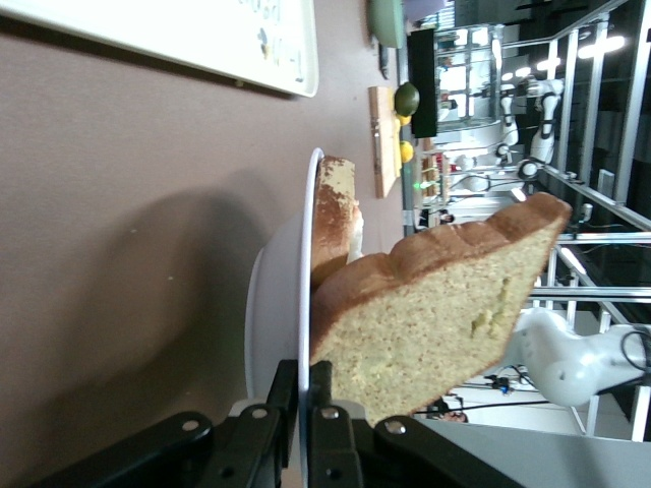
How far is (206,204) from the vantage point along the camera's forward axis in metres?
0.231

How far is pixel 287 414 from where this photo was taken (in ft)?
0.416

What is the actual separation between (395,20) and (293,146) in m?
0.583

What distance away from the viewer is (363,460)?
0.108 m

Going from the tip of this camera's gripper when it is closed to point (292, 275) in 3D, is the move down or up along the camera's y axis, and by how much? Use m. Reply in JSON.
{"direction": "up", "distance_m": 0.051}

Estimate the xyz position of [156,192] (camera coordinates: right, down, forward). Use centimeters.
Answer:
(-8.4, -2.7, 19.1)

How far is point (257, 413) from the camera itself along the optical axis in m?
0.118

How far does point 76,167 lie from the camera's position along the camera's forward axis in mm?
149

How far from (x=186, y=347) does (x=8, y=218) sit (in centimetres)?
10.8

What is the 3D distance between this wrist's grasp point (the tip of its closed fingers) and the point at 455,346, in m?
0.076

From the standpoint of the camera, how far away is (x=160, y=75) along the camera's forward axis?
7.68 inches

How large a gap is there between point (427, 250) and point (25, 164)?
0.150 meters

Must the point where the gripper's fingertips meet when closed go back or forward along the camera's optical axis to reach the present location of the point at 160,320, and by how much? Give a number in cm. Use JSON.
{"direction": "forward", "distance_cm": 2.6}

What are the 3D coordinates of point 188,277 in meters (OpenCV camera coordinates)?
(-0.076, 0.015, 0.213)

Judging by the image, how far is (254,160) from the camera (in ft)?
0.963

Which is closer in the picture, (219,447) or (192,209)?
(219,447)

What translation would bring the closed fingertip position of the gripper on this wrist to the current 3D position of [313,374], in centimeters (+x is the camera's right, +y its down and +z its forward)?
(0.5, -1.5, -1.8)

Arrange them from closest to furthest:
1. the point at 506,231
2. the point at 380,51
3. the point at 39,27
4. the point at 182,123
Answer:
the point at 39,27 < the point at 506,231 < the point at 182,123 < the point at 380,51

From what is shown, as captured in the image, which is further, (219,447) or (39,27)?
(39,27)

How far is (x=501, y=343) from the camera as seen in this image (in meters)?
0.198

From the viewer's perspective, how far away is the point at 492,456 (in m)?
1.406

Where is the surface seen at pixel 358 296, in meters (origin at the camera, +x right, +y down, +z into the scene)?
(0.012, 0.019, 0.156)

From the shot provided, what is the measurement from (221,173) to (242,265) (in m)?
0.063

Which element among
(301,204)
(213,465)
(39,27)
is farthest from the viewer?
(301,204)

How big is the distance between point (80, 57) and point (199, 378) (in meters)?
0.163

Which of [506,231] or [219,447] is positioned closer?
[219,447]

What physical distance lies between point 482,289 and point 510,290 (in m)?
0.016
